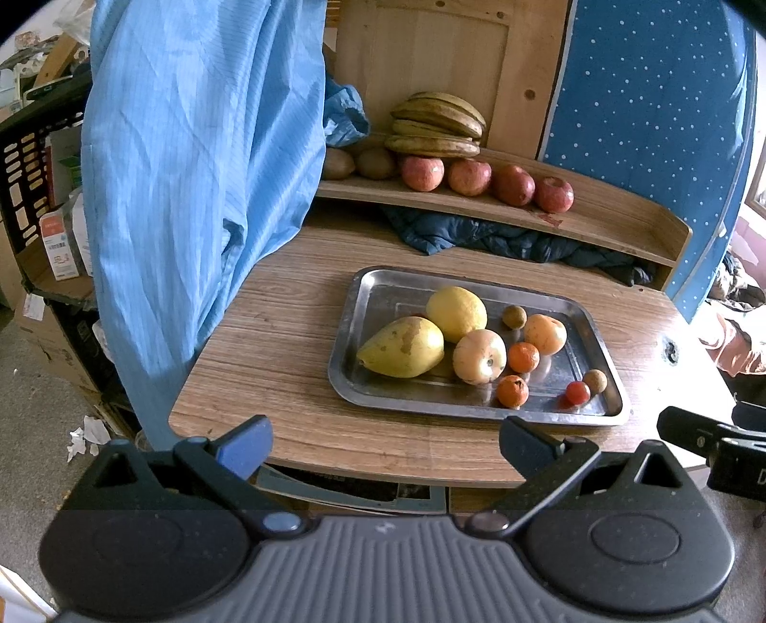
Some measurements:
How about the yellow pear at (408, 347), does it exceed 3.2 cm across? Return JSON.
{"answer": true}
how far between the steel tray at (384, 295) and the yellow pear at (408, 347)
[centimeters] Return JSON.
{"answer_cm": 13.2}
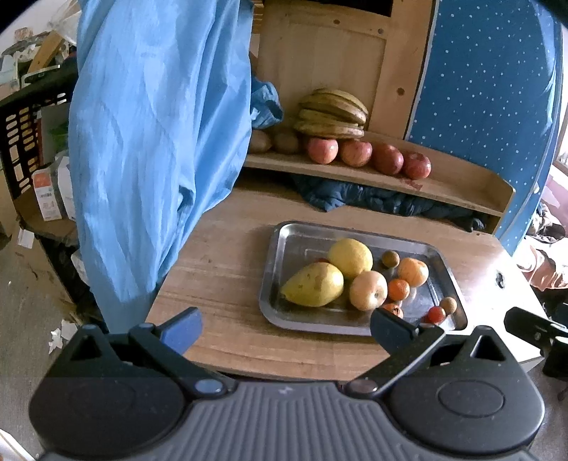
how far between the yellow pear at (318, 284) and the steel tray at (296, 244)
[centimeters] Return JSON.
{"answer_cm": 12.9}
